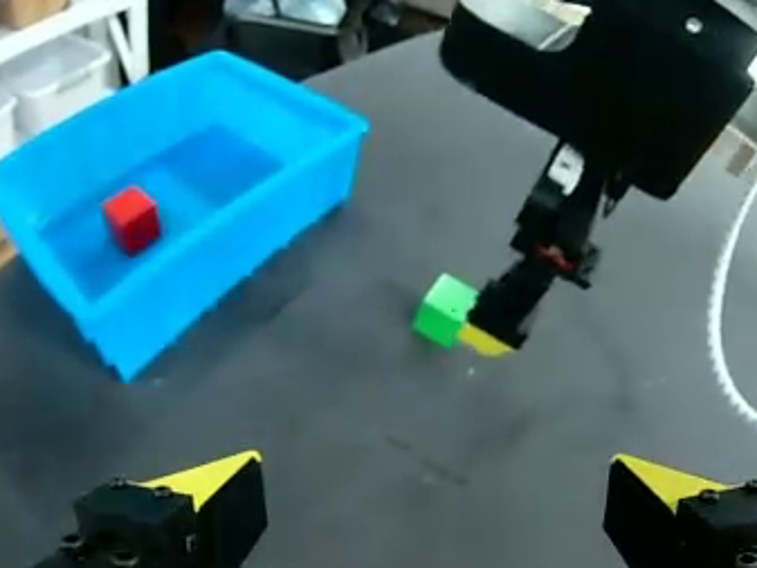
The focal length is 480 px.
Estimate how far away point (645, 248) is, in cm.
44.2
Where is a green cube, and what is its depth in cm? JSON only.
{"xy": [443, 310], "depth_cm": 28.2}
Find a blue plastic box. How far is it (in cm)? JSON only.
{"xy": [243, 158], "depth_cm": 35.8}
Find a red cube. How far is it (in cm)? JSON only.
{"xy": [133, 218], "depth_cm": 25.3}
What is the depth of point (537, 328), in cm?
33.1
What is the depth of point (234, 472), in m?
0.090
